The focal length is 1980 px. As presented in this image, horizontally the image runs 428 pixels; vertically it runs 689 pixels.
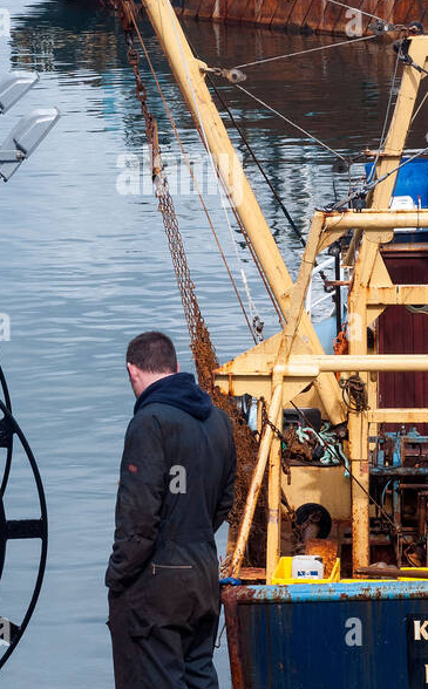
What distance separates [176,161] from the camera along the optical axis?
3359cm

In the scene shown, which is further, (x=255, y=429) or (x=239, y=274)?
(x=239, y=274)

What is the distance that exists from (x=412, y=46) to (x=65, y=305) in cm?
1001

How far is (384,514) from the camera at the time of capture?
40.8 feet

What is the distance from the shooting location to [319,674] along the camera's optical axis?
37.2 ft

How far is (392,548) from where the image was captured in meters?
13.1

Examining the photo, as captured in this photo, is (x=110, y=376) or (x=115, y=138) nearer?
(x=110, y=376)

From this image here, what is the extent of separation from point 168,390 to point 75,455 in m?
11.0

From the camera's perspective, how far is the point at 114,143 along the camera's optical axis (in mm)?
34455

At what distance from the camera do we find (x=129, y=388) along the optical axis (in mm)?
19984

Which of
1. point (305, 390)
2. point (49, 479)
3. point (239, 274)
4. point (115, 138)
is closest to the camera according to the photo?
point (305, 390)

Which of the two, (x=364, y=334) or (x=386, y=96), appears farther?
(x=386, y=96)

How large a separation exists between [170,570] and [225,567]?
4.25 m

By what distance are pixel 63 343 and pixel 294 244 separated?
5538 mm

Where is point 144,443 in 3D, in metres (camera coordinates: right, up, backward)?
(-0.26, -0.37, -7.38)

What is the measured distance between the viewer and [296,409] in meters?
13.7

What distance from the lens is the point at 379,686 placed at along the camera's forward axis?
1144 cm

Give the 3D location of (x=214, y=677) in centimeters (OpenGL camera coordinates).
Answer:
(0, -132, -795)

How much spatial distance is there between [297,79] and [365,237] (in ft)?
88.7

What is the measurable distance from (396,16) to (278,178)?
33.2ft

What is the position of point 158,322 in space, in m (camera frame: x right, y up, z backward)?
(-0.63, 0.25, -22.77)

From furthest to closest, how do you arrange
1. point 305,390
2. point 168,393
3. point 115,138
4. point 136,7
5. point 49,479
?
1. point 136,7
2. point 115,138
3. point 49,479
4. point 305,390
5. point 168,393

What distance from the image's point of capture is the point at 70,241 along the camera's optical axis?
2703 cm
